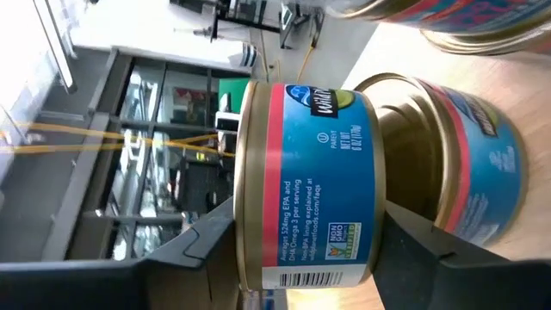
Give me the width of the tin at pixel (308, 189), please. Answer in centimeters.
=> 4.4 cm
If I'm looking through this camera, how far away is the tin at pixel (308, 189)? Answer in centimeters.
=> 8.0 cm
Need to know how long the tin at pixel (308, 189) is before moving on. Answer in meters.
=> 0.067 m
